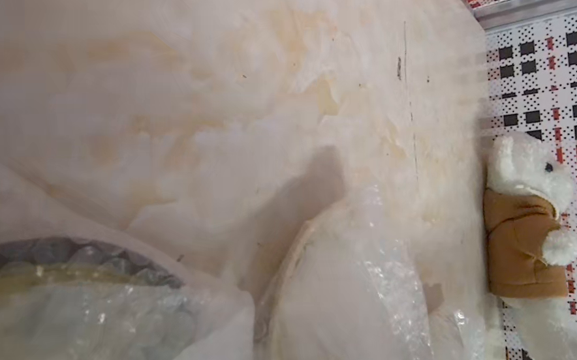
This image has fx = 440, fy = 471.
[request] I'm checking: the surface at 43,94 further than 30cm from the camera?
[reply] no
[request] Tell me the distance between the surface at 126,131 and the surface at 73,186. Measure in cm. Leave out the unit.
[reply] 2.9
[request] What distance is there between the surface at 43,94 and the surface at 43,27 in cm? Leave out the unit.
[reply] 2.2
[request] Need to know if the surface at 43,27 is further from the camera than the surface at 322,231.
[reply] no
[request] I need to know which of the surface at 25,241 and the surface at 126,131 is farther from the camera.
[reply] surface at 126,131
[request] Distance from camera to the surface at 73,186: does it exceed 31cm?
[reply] no
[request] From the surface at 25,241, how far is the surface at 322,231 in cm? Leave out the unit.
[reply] 14.4
